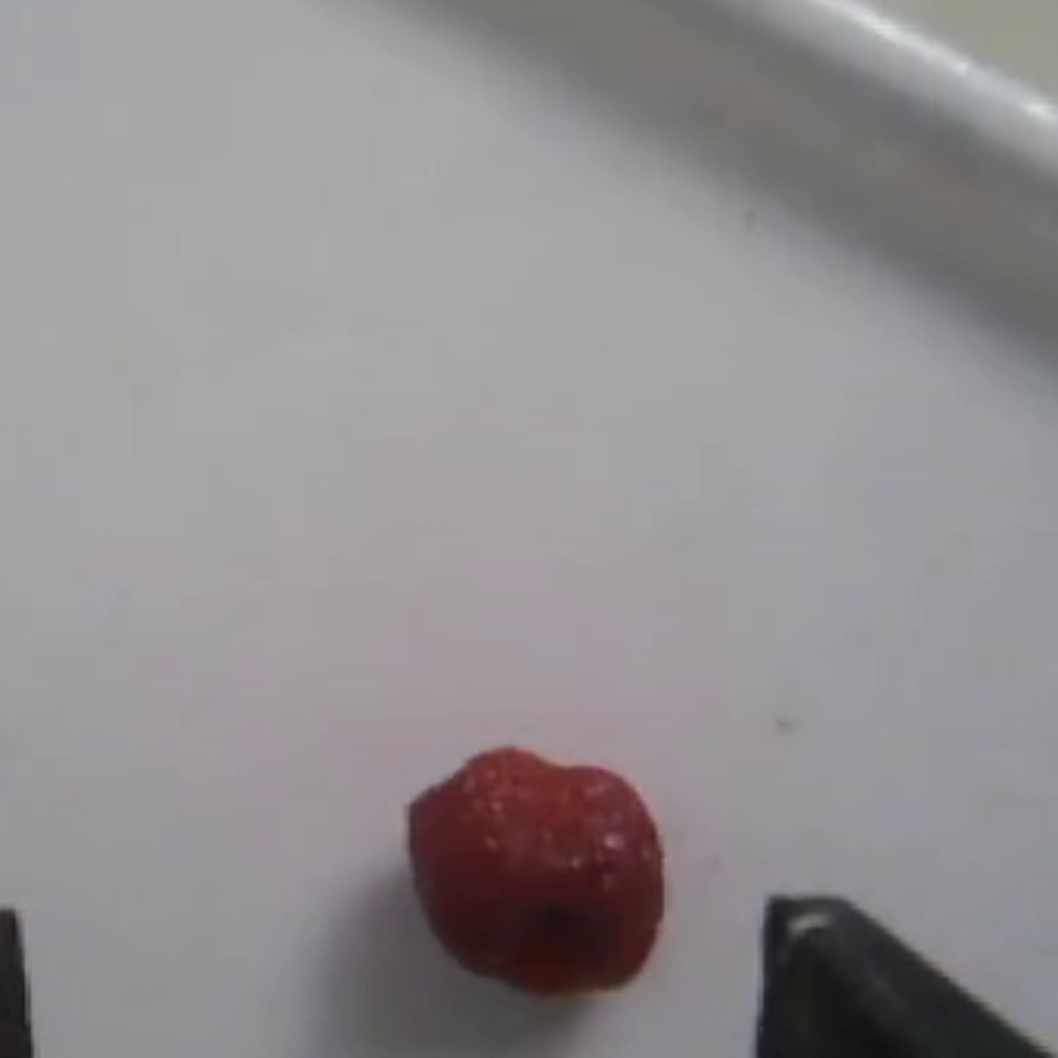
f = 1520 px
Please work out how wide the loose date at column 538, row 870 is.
Approximately 0.025 meters.
